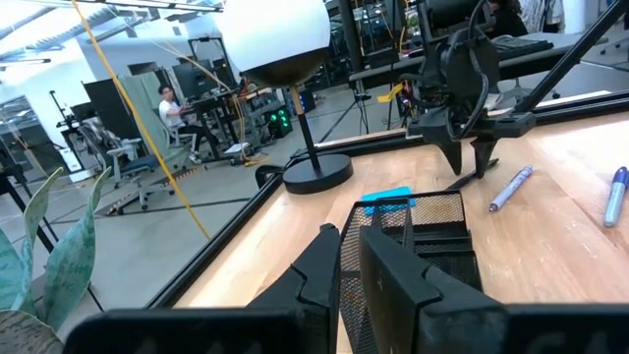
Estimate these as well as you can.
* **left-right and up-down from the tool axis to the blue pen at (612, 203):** 32.0 cm right, 8.9 cm down
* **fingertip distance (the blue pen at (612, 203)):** 40.3 cm
